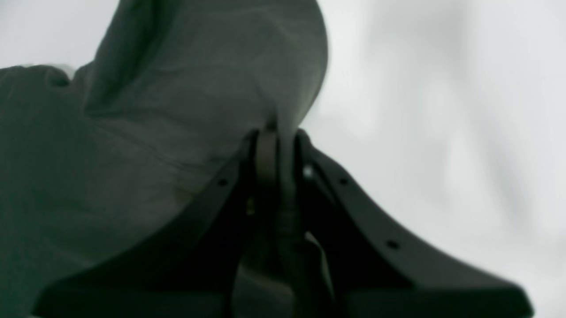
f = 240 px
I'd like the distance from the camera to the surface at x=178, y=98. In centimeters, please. Roughly 15 cm from the viewpoint.
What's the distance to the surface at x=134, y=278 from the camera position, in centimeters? The camera is 5 cm from the surface at x=134, y=278.
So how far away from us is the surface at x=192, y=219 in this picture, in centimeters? I'd estimate 7 cm.
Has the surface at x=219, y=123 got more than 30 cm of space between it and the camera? no
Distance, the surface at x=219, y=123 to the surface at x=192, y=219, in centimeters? Around 8 cm, point to point.
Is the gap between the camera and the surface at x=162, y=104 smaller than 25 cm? yes
